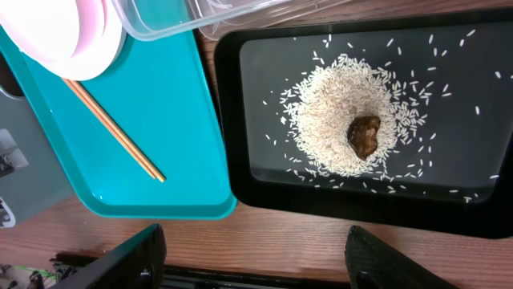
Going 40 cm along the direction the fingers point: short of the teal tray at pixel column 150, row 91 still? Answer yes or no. no
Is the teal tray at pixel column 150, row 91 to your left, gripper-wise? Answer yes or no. yes
